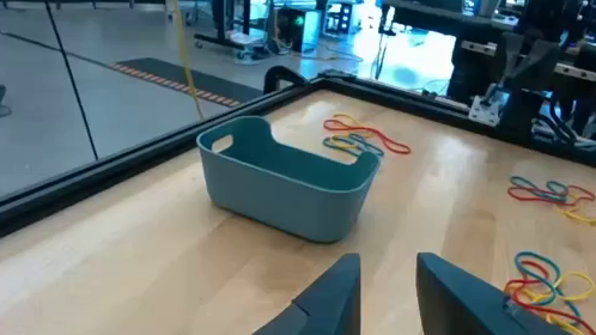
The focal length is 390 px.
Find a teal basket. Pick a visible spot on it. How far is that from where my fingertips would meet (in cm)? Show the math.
Where the fingertips would meet: at (388, 277), depth ≈ 11.0 cm
Teal basket: at (281, 186), depth ≈ 30.9 cm
Forward = object depth − fingertip depth = 30.9 − 11.0 = 19.9 cm
Right of the fingertips ≈ -6.6 cm
Down from the fingertips ≈ -3.8 cm
Straight-line distance = √(forward² + right² + down²) = √(19.9² + (-6.6)² + (-3.8)²) = 21.3 cm
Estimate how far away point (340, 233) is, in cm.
33.9
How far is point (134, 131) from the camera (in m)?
2.374
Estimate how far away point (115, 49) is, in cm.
366.2
